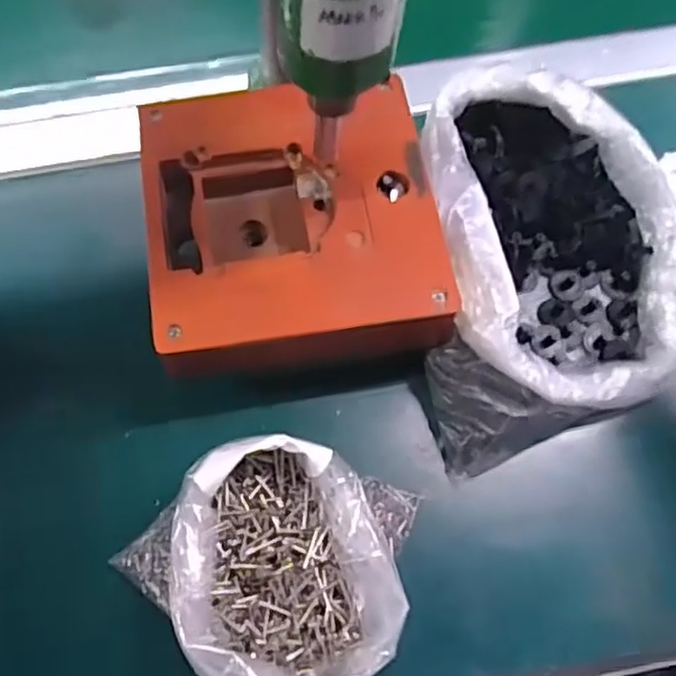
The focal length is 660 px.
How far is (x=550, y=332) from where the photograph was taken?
1.305 feet

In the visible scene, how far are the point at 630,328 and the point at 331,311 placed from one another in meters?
0.187

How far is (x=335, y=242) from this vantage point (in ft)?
1.109

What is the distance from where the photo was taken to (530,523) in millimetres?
396

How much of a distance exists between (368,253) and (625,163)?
17.9 cm

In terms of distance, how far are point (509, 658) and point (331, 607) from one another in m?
0.103

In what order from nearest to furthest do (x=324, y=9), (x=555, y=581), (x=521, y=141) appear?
(x=324, y=9) → (x=555, y=581) → (x=521, y=141)

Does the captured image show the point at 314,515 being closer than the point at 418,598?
Yes

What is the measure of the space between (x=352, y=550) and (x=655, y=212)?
0.270 m

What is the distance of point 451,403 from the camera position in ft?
1.178

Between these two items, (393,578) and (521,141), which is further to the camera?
(521,141)

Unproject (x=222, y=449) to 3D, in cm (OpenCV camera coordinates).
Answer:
(-5.4, 5.2, 30.8)

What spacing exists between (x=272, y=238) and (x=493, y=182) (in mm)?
143

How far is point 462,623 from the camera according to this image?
352 mm

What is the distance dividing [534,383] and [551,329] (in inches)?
2.66

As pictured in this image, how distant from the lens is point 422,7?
1102mm

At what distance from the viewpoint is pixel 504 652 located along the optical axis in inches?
13.61

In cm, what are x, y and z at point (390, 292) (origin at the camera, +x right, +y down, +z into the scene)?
(2.6, -2.3, 33.6)

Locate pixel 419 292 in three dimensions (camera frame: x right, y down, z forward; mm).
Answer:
(40, -23, 336)

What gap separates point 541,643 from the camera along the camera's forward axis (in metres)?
0.347

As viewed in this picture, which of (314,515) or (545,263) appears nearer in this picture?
(314,515)

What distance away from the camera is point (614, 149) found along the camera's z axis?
403 millimetres

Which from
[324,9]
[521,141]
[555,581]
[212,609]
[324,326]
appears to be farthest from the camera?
[521,141]
